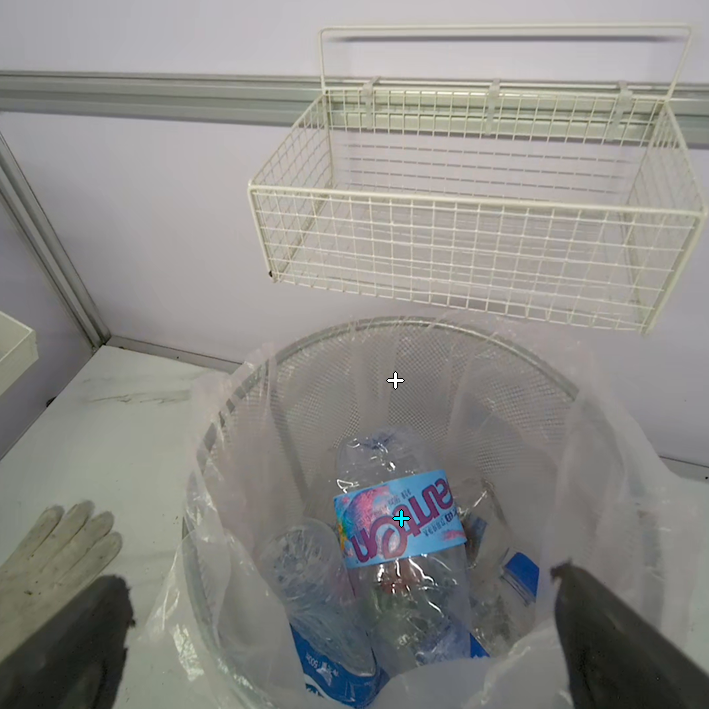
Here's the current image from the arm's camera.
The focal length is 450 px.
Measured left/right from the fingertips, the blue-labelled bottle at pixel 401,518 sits 1.9 in to the right.
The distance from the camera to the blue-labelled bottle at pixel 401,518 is 12.1 in.
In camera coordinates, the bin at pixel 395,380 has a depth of 15.0 in.
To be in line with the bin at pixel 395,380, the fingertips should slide 2.2 in to the right.
